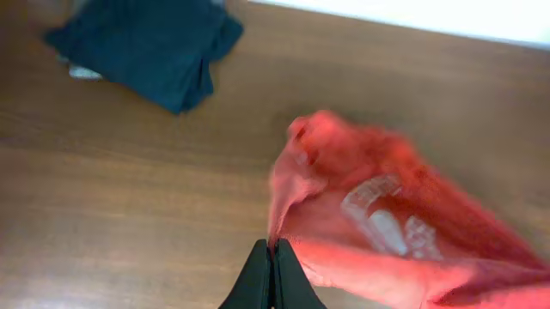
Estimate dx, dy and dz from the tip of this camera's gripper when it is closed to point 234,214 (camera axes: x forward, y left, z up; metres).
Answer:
(0.403, 0.074, -0.071)

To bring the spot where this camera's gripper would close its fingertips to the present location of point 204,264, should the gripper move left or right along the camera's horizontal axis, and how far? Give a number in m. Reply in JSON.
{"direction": "left", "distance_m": 0.119}

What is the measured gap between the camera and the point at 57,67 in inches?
21.41

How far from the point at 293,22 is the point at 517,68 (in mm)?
564

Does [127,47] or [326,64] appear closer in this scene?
[127,47]

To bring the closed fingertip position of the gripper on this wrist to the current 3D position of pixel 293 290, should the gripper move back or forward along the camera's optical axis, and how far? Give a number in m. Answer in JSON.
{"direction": "back", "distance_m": 0.033}

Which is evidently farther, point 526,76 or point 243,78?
point 526,76

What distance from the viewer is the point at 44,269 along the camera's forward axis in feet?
1.441

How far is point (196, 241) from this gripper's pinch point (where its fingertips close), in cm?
42.2

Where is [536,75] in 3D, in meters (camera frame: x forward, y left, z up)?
(0.680, -0.640, 0.198)

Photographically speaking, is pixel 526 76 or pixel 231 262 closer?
pixel 231 262

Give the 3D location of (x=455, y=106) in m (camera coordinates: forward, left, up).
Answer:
(0.625, -0.403, 0.112)

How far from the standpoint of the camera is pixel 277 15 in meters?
0.643

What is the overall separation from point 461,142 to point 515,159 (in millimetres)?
124

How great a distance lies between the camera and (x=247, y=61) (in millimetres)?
597

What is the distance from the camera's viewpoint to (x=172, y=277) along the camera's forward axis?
1.499ft

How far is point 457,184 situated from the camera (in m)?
0.566

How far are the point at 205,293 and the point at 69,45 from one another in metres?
0.497

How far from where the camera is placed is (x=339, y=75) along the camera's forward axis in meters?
0.613

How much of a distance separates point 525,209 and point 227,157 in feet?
2.015

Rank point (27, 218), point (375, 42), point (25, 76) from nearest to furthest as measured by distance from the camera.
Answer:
point (27, 218) < point (25, 76) < point (375, 42)

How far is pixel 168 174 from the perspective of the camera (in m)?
0.506

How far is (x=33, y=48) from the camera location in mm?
550

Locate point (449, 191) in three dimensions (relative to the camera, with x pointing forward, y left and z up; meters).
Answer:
(0.496, -0.311, -0.065)

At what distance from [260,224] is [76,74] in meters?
0.460

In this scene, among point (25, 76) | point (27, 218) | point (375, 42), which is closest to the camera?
point (27, 218)

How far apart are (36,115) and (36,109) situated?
0.012 m
